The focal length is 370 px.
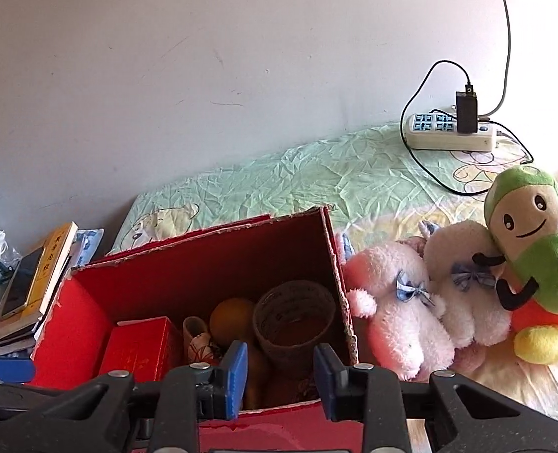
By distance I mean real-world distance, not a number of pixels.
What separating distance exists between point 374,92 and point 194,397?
0.623m

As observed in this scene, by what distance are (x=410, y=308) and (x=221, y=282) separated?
0.176m

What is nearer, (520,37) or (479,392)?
(479,392)

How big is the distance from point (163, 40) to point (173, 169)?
0.776ft

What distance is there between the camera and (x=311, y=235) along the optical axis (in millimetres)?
306

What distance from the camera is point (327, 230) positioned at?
269 millimetres

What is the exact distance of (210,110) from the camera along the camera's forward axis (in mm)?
602

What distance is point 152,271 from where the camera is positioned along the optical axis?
32.4 cm

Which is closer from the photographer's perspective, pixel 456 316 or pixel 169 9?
pixel 456 316

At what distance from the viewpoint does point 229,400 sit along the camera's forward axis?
0.087m

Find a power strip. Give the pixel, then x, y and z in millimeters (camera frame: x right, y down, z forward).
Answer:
[450, 132], at (261, -148, 511)

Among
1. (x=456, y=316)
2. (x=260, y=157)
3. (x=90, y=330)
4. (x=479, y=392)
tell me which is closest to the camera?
(x=479, y=392)

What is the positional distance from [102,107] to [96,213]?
0.223 meters

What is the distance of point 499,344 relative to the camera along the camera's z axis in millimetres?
265

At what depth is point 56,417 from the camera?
6.2cm

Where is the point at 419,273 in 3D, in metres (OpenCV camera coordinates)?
(0.100, 0.033, 0.249)

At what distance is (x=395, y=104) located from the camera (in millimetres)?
616

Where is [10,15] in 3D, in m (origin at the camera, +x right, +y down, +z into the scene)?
(-0.469, -0.385, 0.439)
